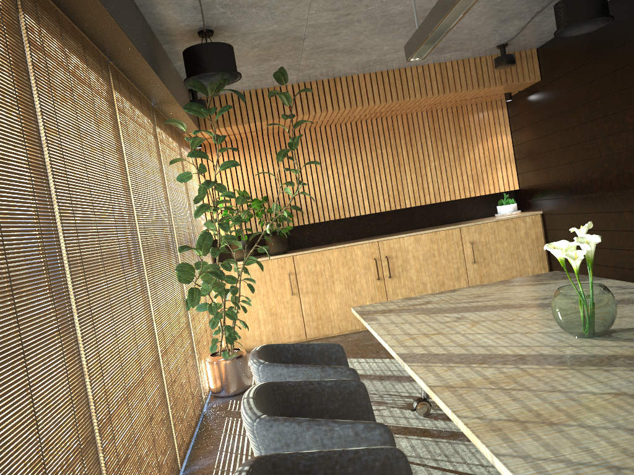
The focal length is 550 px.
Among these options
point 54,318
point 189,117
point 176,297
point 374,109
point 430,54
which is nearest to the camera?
point 54,318

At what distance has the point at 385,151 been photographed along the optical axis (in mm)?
8449

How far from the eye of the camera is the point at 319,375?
316 centimetres

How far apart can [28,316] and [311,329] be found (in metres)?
5.92

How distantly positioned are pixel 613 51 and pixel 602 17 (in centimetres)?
120

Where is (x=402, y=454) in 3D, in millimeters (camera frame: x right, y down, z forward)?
(314, 803, 2027)

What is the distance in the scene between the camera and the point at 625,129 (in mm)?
5940

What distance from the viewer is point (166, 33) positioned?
187 inches

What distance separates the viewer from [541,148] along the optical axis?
7765 mm

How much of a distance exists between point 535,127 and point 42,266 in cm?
721

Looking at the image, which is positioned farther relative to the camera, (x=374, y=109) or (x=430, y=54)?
(x=374, y=109)

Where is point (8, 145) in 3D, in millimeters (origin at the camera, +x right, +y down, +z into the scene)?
(-1204, -359, 2143)

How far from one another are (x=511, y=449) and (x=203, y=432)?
12.3ft

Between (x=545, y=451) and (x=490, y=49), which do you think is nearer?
(x=545, y=451)

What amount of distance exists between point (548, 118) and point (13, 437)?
734 cm

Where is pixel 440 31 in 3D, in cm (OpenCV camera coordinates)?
(88, -147, 392)

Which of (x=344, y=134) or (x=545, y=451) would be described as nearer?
(x=545, y=451)

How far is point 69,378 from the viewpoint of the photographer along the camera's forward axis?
2.34m

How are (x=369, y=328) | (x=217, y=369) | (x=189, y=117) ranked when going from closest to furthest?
(x=369, y=328)
(x=217, y=369)
(x=189, y=117)

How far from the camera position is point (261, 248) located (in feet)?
19.3

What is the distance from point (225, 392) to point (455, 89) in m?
4.87

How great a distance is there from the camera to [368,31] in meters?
5.57

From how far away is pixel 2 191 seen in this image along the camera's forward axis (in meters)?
2.03
